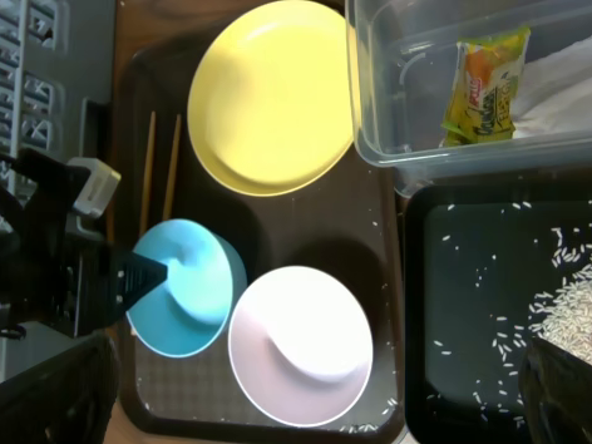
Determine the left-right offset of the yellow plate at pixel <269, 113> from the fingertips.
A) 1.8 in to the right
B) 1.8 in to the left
B
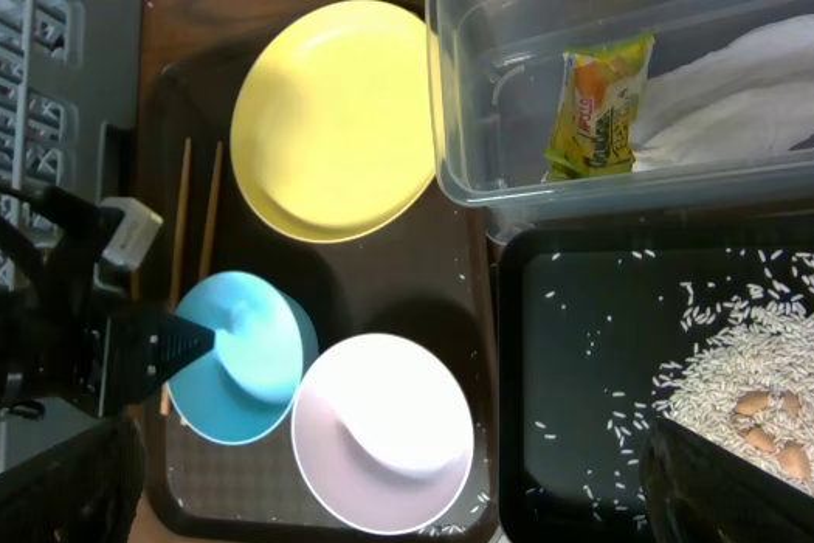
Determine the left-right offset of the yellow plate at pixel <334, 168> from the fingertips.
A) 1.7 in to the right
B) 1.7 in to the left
B
